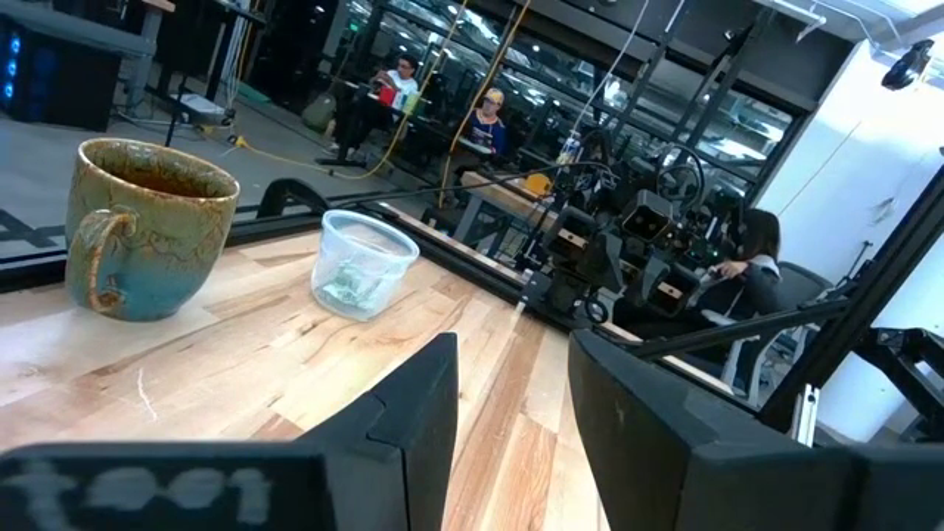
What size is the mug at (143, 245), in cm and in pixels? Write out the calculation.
True size ≈ 13.8 cm
Edge pixels: (128, 320), (163, 146)
Size in pixels = √((163 − 128)² + (320 − 146)²) = 177 px
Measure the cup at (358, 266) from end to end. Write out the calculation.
True size ≈ 9.2 cm
Edge pixels: (319, 246), (399, 287)
Size in pixels = √((399 − 319)² + (287 − 246)²) = 90 px
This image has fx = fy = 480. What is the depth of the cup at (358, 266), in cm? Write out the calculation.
Depth = focal length × true size ÷ size in pixels = 480 × 9.2 ÷ 90 = 49.1 cm
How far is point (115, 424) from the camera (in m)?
0.272
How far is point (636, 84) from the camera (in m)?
4.243
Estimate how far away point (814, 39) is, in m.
3.836
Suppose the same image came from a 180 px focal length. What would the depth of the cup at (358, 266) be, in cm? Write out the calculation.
Depth = focal length × true size ÷ size in pixels = 180 × 9.2 ÷ 90 = 18.4 cm
